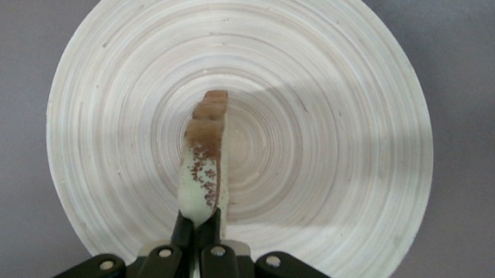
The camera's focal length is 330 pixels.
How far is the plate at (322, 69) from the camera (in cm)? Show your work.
True size: about 29.1 cm
Edges: (52, 85), (432, 141)
Size in the image = sqrt((432 - 52)^2 + (141 - 85)^2) = 384 px
Depth = focal length * true size / size in the image = 330 * 29.1 / 384 = 25.0 cm
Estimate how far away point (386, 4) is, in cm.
25.1
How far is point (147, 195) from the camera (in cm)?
30.0
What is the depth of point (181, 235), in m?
0.133
